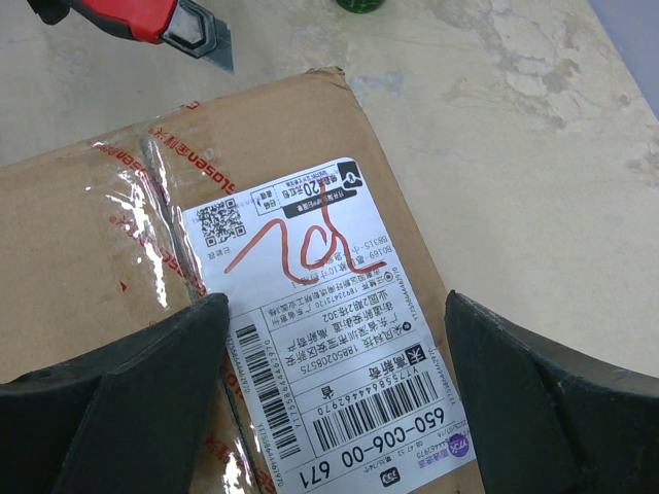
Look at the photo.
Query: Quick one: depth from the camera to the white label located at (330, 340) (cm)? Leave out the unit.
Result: 16.0
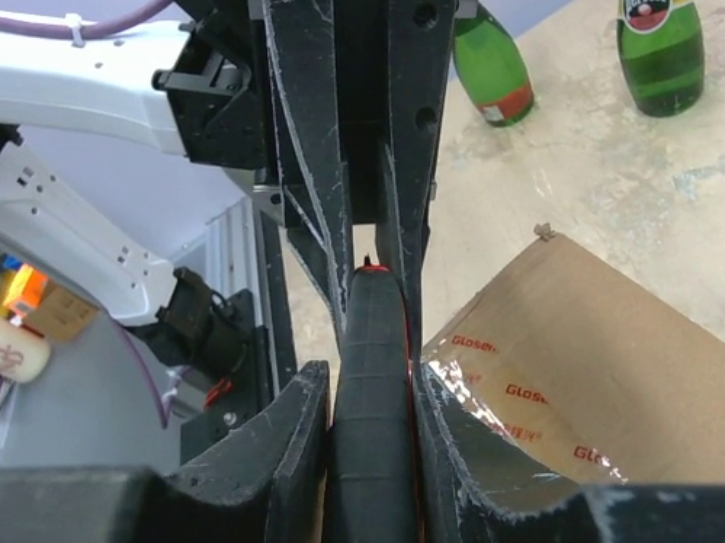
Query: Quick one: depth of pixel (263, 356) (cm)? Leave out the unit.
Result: 66.4
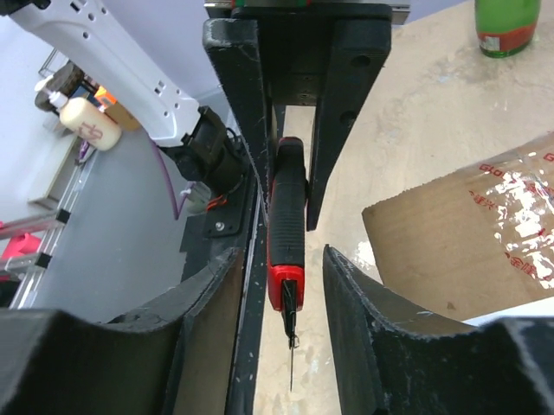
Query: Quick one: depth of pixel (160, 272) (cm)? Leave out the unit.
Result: 55.4
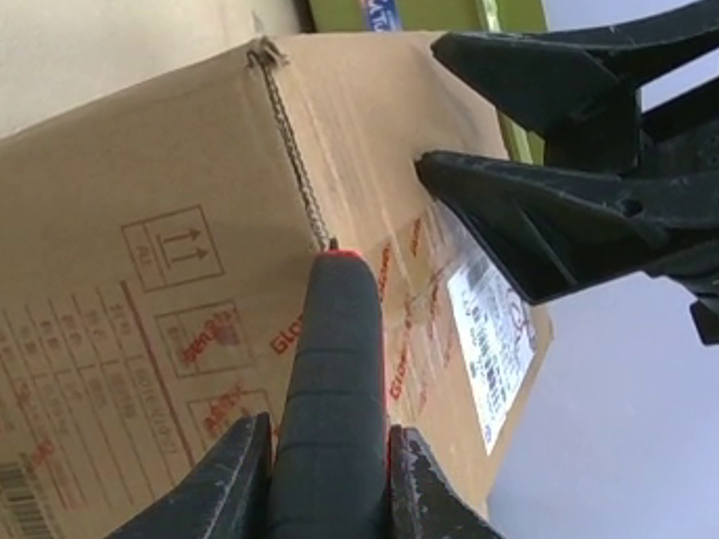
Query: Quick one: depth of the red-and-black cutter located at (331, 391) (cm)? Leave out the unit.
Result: 13.5
